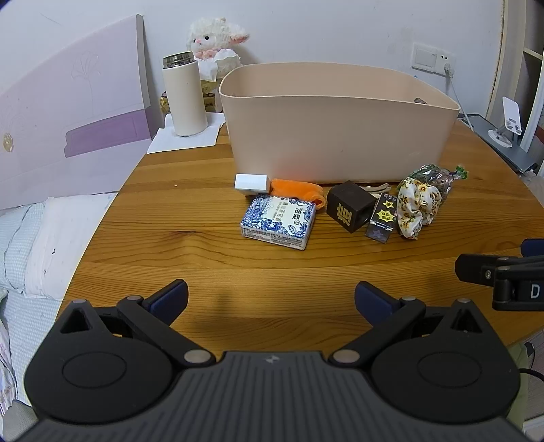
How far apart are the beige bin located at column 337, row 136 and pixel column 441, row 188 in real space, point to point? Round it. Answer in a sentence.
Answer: The distance of the beige bin located at column 337, row 136 from pixel column 441, row 188 is about 14 centimetres.
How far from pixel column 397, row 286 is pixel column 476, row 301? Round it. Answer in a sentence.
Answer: Taking depth into account, pixel column 476, row 301 and pixel column 397, row 286 are 9 centimetres apart.
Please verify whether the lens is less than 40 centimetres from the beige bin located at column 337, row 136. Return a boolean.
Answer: True
